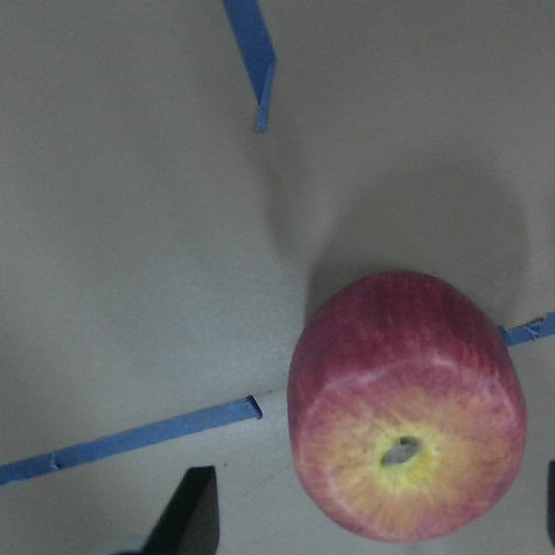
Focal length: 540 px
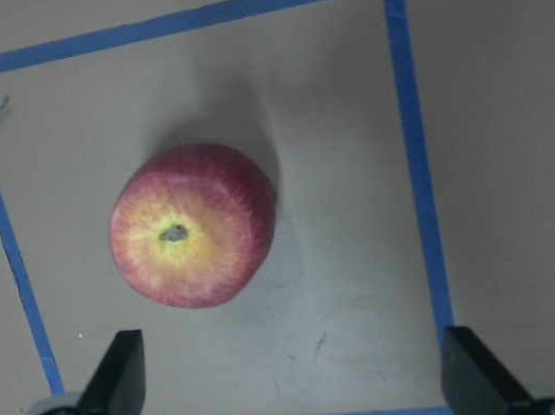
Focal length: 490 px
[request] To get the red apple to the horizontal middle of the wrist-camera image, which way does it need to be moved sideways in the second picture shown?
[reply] right
